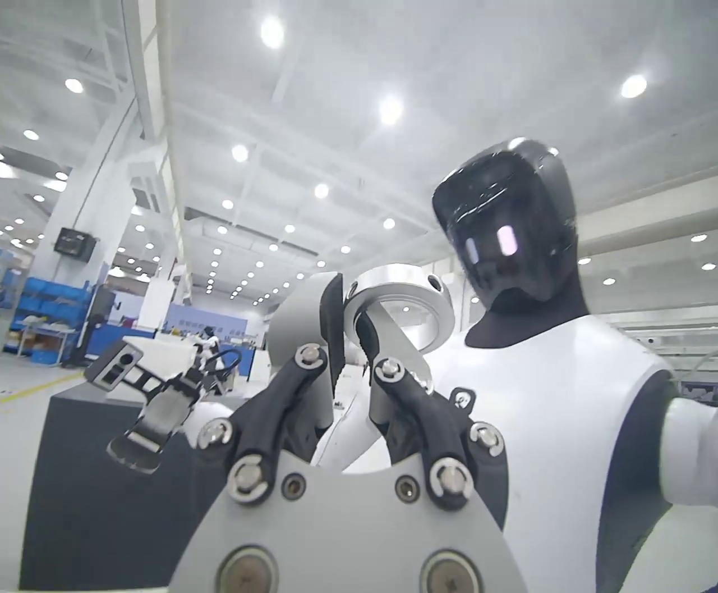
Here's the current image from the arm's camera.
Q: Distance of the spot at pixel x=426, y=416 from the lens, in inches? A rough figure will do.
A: 3 inches
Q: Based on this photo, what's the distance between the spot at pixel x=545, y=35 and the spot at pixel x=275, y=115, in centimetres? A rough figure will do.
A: 393 centimetres
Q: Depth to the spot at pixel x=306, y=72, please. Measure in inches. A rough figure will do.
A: 148 inches
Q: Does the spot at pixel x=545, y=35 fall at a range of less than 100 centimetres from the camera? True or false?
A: false
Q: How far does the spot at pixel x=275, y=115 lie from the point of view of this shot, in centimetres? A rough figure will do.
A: 445 centimetres
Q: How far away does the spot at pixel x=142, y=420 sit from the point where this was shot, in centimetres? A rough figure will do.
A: 34 centimetres
